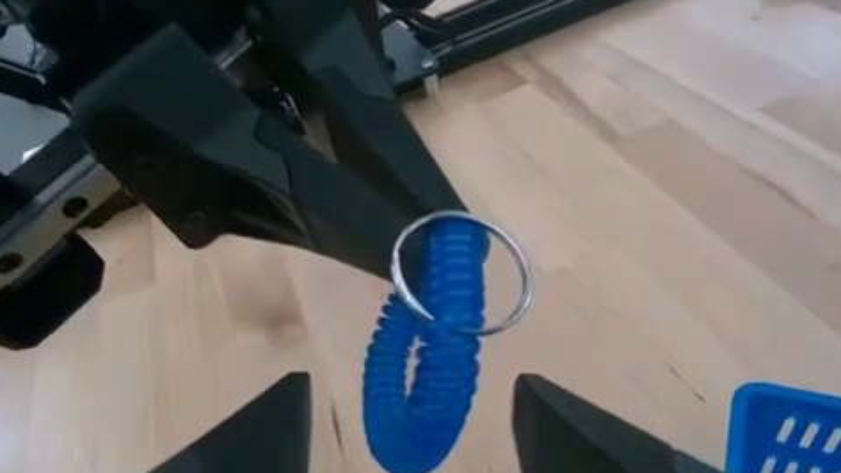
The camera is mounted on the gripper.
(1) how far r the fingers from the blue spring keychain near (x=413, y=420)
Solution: 1.6 centimeters.
